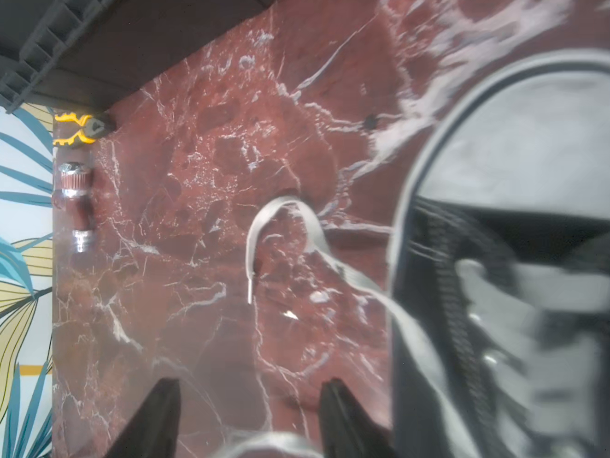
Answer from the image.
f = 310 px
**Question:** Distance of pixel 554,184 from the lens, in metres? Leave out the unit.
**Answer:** 0.122

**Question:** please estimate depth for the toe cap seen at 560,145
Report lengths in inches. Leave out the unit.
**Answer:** 4.8

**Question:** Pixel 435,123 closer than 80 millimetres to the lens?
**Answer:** no

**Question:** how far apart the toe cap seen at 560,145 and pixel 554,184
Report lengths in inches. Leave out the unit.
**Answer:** 0.5

